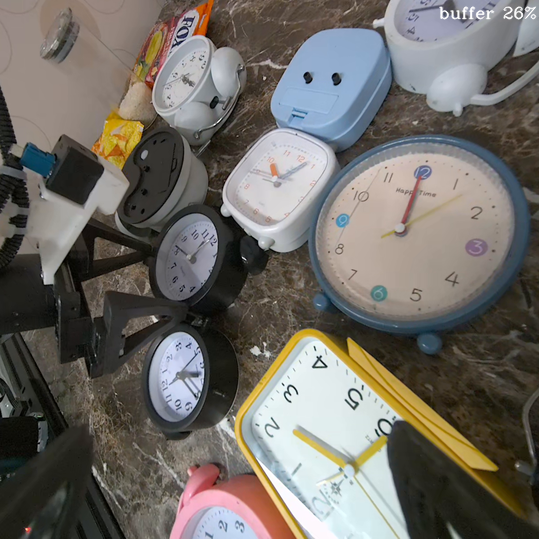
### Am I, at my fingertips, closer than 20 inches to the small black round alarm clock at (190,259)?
yes

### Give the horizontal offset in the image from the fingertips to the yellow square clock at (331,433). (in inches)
2.3 inches right

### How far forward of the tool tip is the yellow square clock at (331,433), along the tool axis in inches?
2.6 inches

